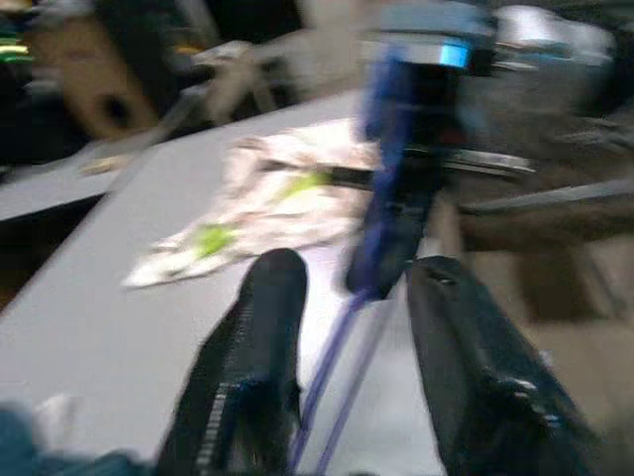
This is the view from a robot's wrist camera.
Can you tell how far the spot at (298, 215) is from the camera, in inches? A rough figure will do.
21 in
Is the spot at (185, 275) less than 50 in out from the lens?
yes
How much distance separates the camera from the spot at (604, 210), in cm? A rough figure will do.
86 cm
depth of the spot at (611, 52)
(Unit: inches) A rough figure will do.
9 in
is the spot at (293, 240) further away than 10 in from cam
yes
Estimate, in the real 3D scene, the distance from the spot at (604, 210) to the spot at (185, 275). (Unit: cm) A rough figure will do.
87 cm
